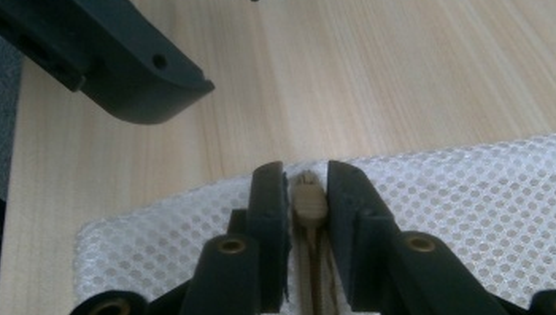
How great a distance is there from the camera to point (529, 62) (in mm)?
145

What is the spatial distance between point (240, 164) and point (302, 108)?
34 mm

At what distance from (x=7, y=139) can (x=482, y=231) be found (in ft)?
3.421

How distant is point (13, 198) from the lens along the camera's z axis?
0.413ft

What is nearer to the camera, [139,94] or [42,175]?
[139,94]

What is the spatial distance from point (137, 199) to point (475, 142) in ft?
0.421

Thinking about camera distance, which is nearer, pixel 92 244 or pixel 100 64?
pixel 100 64

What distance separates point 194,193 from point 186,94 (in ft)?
0.130

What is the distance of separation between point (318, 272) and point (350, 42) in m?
0.102

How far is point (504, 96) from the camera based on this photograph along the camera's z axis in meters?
0.139

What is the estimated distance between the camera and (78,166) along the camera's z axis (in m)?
0.131

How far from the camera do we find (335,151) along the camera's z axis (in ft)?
0.432

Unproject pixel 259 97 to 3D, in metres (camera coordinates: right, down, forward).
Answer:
(-0.007, -0.024, 0.142)

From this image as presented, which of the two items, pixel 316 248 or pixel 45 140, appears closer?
pixel 316 248

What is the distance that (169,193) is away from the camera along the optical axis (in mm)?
126

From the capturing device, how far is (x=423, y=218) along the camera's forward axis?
10.5 cm

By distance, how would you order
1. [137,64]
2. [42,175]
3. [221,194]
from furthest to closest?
[42,175], [221,194], [137,64]

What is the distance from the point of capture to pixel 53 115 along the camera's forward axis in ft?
0.458

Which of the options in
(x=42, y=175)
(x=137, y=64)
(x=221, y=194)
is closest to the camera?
(x=137, y=64)

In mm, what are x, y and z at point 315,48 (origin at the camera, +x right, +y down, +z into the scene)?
(16, -47, 151)

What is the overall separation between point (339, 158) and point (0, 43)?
1.202 metres

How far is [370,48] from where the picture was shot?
0.492ft

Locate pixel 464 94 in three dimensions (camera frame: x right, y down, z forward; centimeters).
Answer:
(7.5, -2.5, 14.0)
